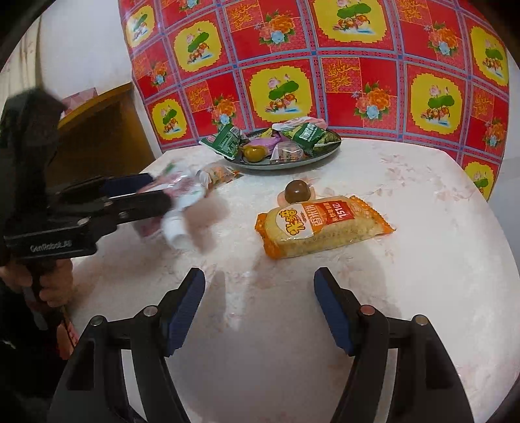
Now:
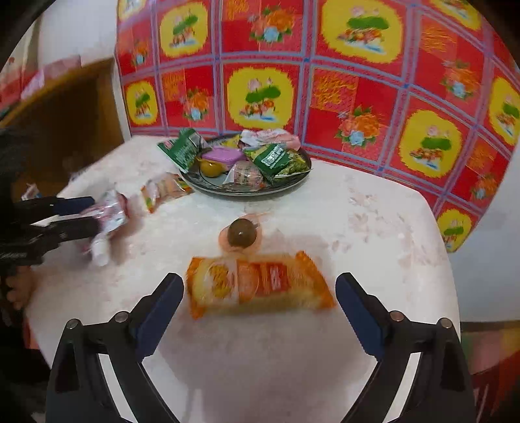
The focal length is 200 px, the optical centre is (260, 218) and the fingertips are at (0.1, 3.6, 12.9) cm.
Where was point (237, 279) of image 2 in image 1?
[307, 215]
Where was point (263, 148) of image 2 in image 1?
[298, 127]
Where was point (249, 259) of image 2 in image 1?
[312, 202]
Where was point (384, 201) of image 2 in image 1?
[411, 157]
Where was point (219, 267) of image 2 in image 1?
[288, 210]
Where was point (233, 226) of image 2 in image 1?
[288, 187]
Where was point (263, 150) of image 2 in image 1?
[298, 128]
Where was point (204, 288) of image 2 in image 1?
[278, 227]
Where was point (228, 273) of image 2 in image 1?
[297, 213]
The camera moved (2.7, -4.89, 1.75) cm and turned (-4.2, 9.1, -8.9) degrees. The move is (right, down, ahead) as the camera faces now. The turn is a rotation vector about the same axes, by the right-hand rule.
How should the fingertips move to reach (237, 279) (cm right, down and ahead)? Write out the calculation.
In image 1: (307, 215)
Lens distortion: small
Corrected for the turn = (307, 215) rotated by (4.2, -9.1, 8.9) degrees = (276, 205)
Shift in y = 205 - 279 = -74 px
Pixels from centre = 205 - 218 = -13 px
Depth = (focal length * move down - pixels from centre * move ahead) / shift = (200 * (-4.89) - (-13) * 1.75) / (-74) = (-978 - (-22.75)) / (-74) = -955.25 / (-74) = 12.9 cm
Right of the camera: about -1.5 cm
Down from the camera: about 4.1 cm
From the fingertips = (right, down, depth) - fingertips = (-1.5, 4.1, 12.9) - (0.1, 3.6, 12.9) = (-1.6, 0.5, 0.0) cm
Between the fingers? yes
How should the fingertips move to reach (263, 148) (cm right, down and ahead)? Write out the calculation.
In image 1: (298, 127)
Lens distortion: too large to triangulate
Estimated depth: about 21.2 cm
Right of the camera: about 0.3 cm
Down from the camera: about -7.7 cm
From the fingertips = (right, down, depth) - fingertips = (0.3, -7.7, 21.2) - (0.1, 3.6, 12.9) = (0.2, -11.3, 8.3) cm
Between the fingers? no
